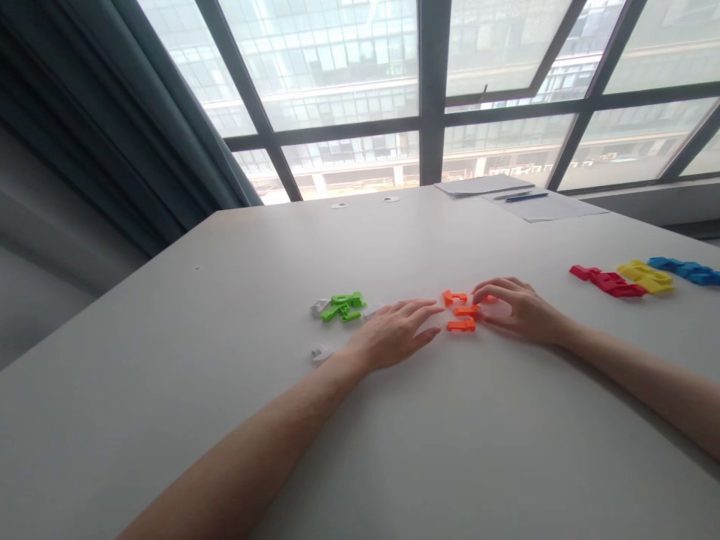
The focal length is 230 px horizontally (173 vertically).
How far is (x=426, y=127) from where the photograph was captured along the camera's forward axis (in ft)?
3.631

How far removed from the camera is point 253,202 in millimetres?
1233

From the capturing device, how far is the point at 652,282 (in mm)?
320

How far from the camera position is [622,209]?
1367 mm

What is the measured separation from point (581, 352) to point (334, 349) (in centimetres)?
28.8

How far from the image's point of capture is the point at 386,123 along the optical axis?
3.706 ft

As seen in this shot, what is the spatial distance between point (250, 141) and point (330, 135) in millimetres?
379

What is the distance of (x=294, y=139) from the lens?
116.7cm

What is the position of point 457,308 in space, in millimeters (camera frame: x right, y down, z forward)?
(148, 77, 343)

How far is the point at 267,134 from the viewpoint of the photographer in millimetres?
1136

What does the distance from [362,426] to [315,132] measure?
1451 mm

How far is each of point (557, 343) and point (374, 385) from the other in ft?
0.737

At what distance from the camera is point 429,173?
1260mm

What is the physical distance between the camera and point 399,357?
0.919ft

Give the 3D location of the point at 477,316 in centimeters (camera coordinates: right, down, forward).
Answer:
(16.7, 8.7, 32.0)

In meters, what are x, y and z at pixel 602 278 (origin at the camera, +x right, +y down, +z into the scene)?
(0.391, 0.018, 0.344)
